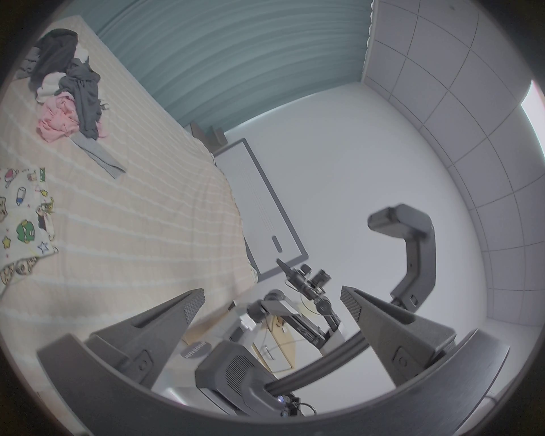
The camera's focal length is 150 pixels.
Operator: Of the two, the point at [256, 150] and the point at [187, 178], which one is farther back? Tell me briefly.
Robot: The more distant is the point at [256, 150].
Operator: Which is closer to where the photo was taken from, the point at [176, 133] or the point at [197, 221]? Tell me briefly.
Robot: Going with the point at [197, 221].
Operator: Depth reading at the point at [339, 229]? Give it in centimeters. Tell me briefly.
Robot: It's roughly 118.6 centimeters from the lens.
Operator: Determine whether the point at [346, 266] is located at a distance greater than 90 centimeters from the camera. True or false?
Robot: True
